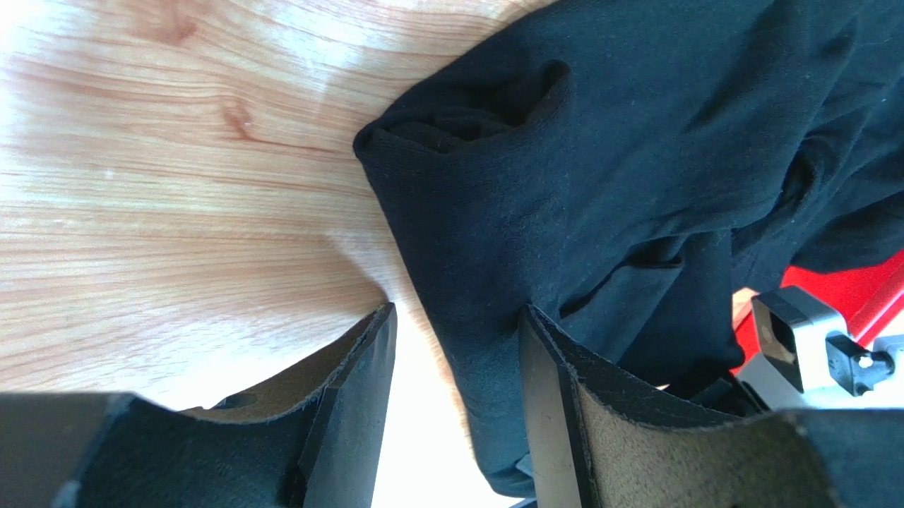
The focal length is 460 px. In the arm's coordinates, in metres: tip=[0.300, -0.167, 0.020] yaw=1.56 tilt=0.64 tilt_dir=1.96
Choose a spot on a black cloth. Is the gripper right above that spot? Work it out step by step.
Black cloth: at (647, 150)
Spot straight below the gripper: (456, 316)
Offset right in the image: about 0.092 m
Offset up in the image: about 0.034 m
Image right, in the arm's axes = (cos(yaw), sin(yaw)) = (cos(1.56), sin(1.56)) = (0.011, 1.000)
Image up, in the arm's axes = (-sin(yaw), cos(yaw)) = (-1.000, 0.011)
Move = offset right * image right + offset up * image up = 0.092 * (0.011, 1.000) + 0.034 * (-1.000, 0.011) = (-0.033, 0.092) m
New position = tip + move = (0.300, -0.167) + (-0.033, 0.092) = (0.267, -0.075) m
Length of the move = sqrt((-0.033)^2 + 0.092^2) = 0.098 m
Lined up (within 0.02 m)? 0.098 >= 0.02, so no
